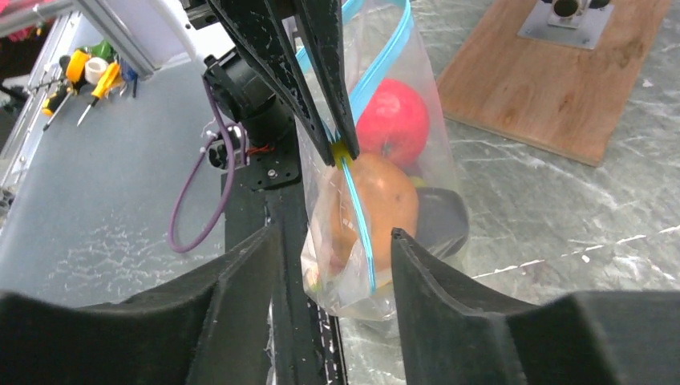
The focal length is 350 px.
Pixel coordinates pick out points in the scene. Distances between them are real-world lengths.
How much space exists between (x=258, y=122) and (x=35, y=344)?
1.457 feet

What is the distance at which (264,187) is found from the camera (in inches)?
18.27

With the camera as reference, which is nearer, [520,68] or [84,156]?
[520,68]

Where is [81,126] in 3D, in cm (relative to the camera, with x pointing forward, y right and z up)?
(64.2, -49.4, 12.0)

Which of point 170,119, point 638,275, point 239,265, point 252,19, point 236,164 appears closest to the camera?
point 239,265

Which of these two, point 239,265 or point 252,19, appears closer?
point 239,265

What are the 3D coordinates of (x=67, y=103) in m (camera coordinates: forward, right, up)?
(0.691, -0.560, 0.175)

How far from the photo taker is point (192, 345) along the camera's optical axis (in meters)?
0.068

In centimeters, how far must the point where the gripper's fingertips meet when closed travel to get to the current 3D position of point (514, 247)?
27.9

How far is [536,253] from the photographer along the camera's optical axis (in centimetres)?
35.1

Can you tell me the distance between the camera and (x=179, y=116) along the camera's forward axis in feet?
1.937

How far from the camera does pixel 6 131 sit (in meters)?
0.794

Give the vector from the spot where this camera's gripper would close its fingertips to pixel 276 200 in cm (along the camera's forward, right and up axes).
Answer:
(30.6, -8.6, 0.6)

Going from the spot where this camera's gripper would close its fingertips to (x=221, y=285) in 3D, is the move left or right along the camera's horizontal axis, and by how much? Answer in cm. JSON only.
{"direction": "left", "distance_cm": 2.5}

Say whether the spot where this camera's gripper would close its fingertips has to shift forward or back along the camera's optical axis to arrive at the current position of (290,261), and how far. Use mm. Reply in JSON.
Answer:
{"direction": "forward", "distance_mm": 256}

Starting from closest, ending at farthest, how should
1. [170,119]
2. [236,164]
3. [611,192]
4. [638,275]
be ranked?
[638,275] < [611,192] < [236,164] < [170,119]

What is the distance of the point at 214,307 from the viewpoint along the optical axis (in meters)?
0.078

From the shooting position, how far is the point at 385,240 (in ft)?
0.732

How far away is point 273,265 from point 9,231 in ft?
2.090

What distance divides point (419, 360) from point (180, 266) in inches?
16.43

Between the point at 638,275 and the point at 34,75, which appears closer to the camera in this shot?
the point at 638,275

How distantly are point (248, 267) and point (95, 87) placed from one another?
791mm

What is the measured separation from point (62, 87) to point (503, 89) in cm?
82.3

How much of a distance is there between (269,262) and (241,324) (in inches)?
1.40

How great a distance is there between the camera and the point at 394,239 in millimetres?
131

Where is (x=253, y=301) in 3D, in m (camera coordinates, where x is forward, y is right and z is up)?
(0.109, -0.029, -0.035)

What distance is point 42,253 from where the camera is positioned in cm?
49.8
